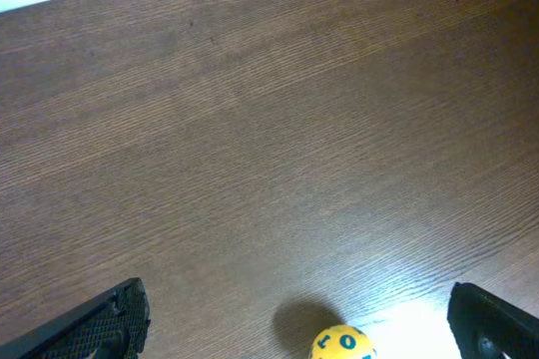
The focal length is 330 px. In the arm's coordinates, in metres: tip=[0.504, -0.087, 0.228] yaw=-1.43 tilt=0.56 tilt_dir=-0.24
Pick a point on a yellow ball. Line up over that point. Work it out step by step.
Yellow ball: pixel (341, 343)
Where the gripper would land: (249, 232)
Gap right in the image ≈ 0.084 m
Gap up in the image ≈ -0.100 m
Image right, in the arm's axes = (cos(yaw), sin(yaw)) = (cos(-1.43), sin(-1.43)) = (0.140, -0.990)
Image up, in the arm's axes = (-sin(yaw), cos(yaw)) = (0.990, 0.140)
Move = gap right · image right + gap up · image up = 0.084 · (0.140, -0.990) + (-0.100) · (0.990, 0.140) = (-0.087, -0.097) m
Goal = tip + move = (0.504, -0.087) + (-0.087, -0.097) = (0.417, -0.184) m
Distance to move = √((-0.087)² + (-0.097)²) = 0.130 m
Already lined up (within 0.02 m)? 0.130 ≥ 0.02, so no
